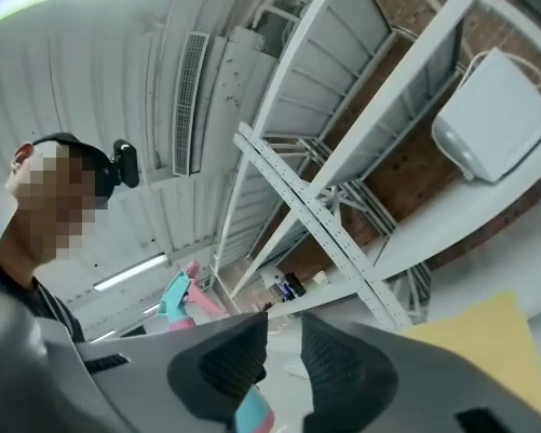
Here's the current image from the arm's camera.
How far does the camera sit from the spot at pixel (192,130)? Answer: The depth is 134.4 cm.
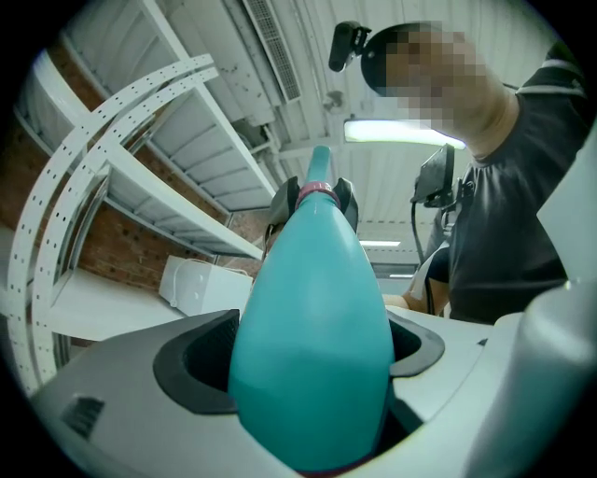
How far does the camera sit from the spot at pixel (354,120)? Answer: The depth is 90.5 cm.
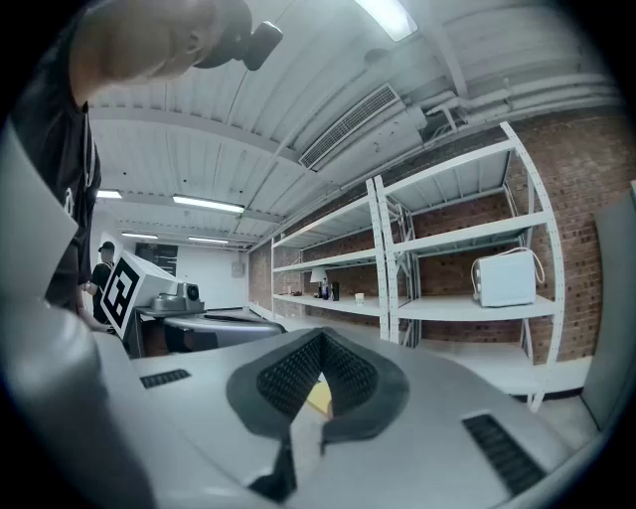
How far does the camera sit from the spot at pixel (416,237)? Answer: The depth is 136.8 cm.
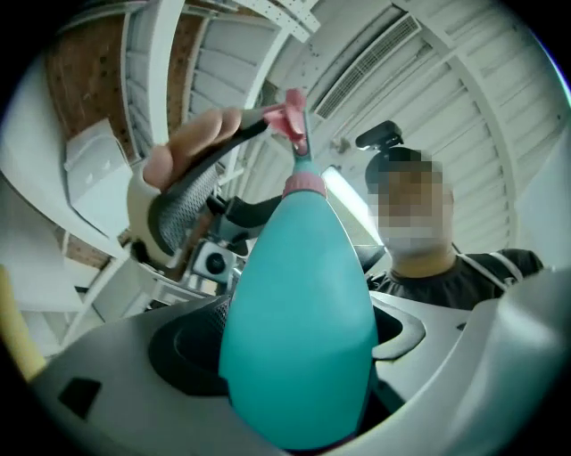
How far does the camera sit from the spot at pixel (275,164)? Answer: The depth is 189.8 cm.
